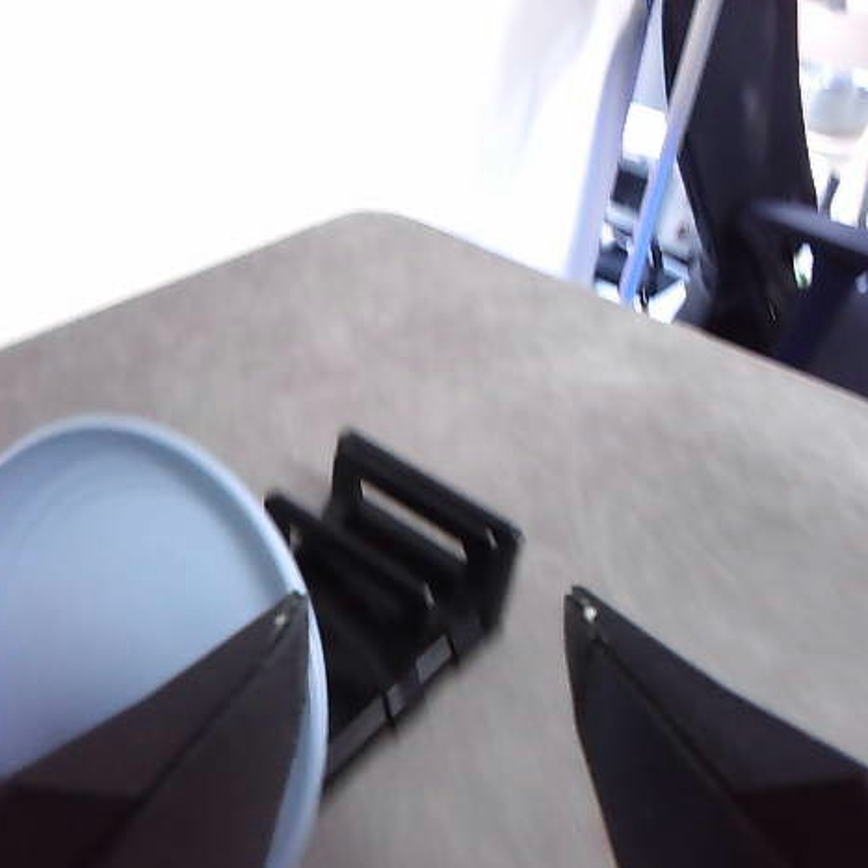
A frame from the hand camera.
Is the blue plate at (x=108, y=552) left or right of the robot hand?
left

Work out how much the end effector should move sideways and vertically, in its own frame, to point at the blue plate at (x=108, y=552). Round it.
You'd move 13 centimeters left and 8 centimeters down.

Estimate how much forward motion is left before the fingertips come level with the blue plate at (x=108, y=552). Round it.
Estimated 17 centimeters.

